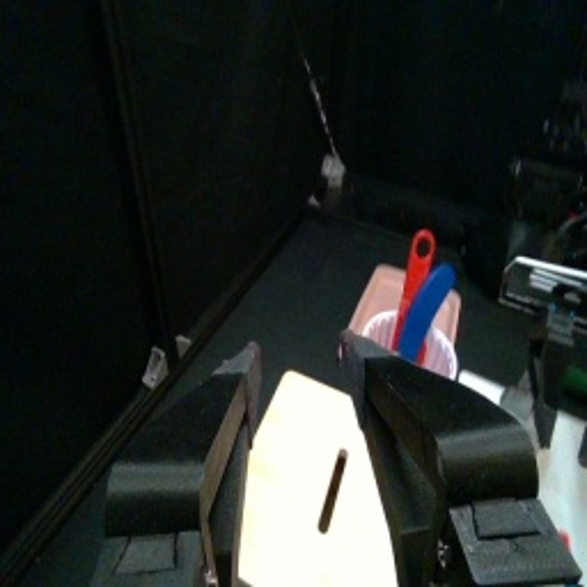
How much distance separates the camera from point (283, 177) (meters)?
Its depth is about 0.752 meters.
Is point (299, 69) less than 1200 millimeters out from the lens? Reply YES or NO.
YES.
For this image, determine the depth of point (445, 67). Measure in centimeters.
77.9 centimeters from the camera.
